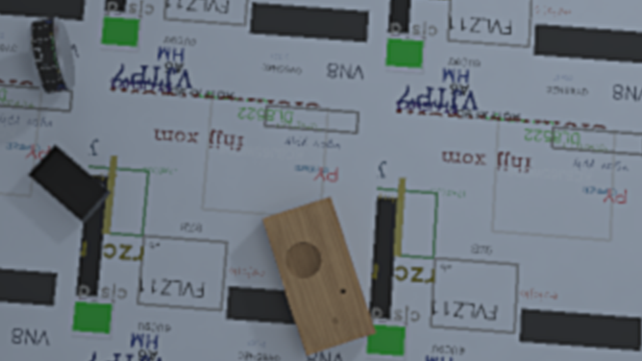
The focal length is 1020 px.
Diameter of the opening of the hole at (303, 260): 4.2 cm
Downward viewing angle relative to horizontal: 82 deg
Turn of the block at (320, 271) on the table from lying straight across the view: 72 deg
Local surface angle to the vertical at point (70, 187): 89 deg
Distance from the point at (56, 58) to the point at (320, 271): 38.2 cm
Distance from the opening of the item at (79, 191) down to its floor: 1.8 cm
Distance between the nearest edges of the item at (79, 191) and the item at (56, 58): 5.9 cm
